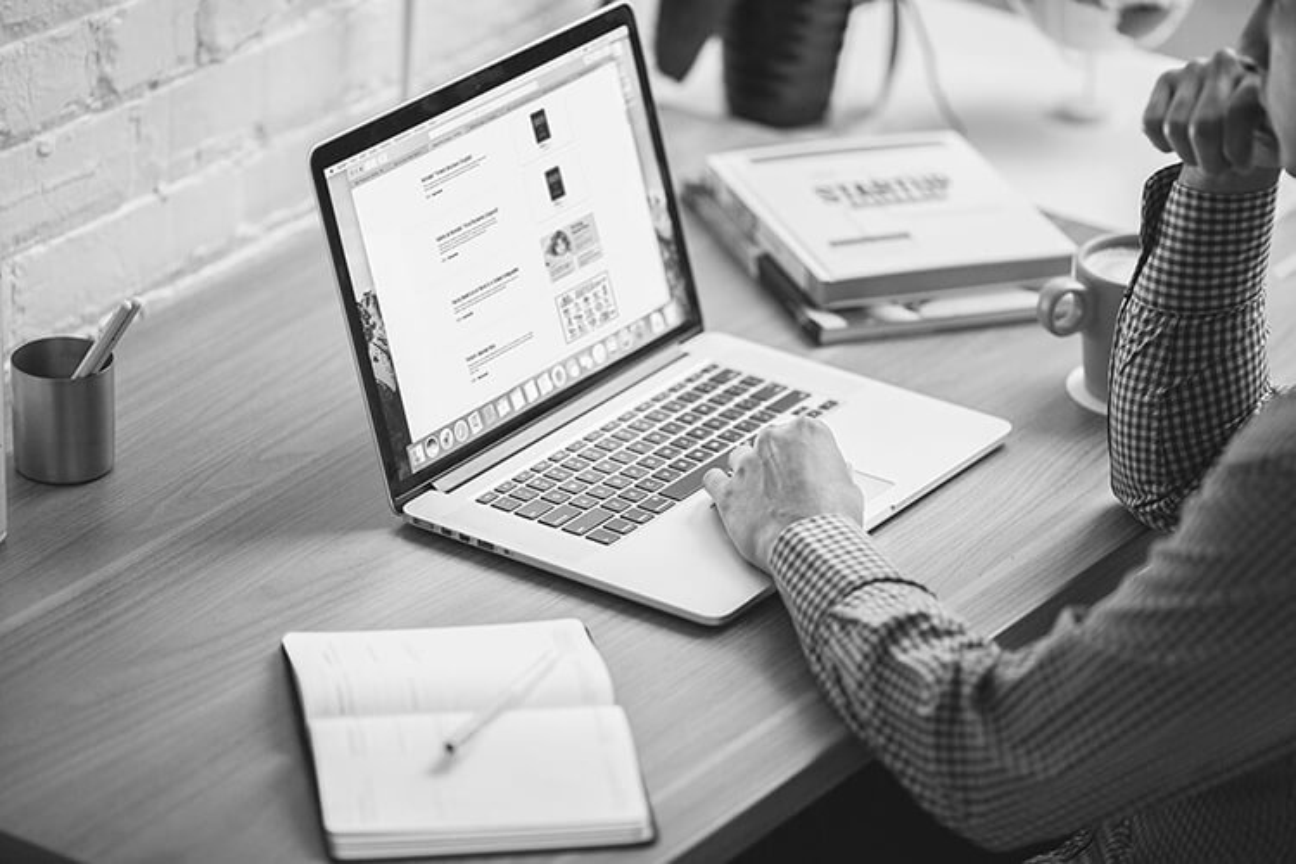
Query: how big is the hardcover book at (883,218) lengthwise
Result: Tip to tip, the hardcover book at (883,218) measures about 0.28 m.
Query: wondering how long the coffee cup at (1091,310) is
Result: In the real world, the longest dimension of the coffee cup at (1091,310) is about 0.11 m.
Query: Which is the far one, the notebook page at (481,775) or the hardcover book at (883,218)?
Result: Of the notebook page at (481,775) and the hardcover book at (883,218), the camera is farther from the hardcover book.
Query: The open notebook at (495,771) and the coffee cup at (1091,310): which is further from the camera?
Result: Checking the open notebook at (495,771) against the coffee cup at (1091,310), the farther from the camera turns out to be the coffee cup.
Query: Compute the depth of the laptop keyboard at (647,455) in camera coordinates.
Result: Looking through the camera, the laptop keyboard at (647,455) is about 1.80 m away.
